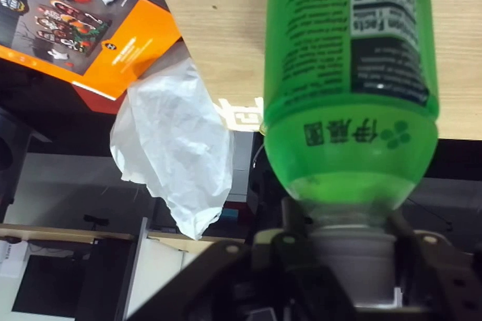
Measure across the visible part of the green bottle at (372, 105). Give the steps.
Real size ≈ 6.8 cm
Endpoints: (265, 105), (438, 105)
Size in the image = 438 − 265 = 173 px
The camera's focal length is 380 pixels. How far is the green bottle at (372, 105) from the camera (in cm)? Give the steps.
Distance from the camera = focal length × real size ÷ size in the image = 380 × 6.8 ÷ 173 = 14.9 cm
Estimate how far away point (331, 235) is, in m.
0.14
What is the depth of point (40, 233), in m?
2.19
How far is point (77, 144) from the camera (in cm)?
299.6
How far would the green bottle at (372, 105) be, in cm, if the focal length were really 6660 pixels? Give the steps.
Distance from the camera = focal length × real size ÷ size in the image = 6660 × 6.8 ÷ 173 = 261.8 cm
